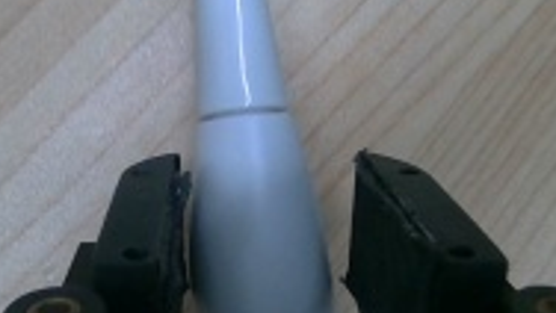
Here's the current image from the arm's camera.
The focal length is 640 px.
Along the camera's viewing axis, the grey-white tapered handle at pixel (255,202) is nine centimetres out.
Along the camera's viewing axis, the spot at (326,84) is twelve centimetres out.
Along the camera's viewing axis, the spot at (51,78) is twelve centimetres out.
